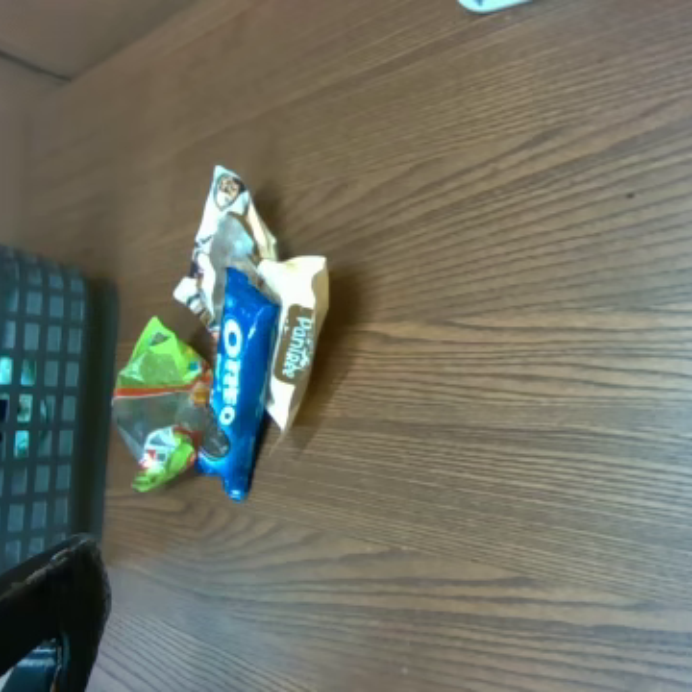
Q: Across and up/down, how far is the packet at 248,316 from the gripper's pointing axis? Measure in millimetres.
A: It's 119 millimetres left and 107 millimetres down in the gripper's frame.
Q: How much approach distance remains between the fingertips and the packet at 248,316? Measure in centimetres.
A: About 36.5 centimetres, forward only.
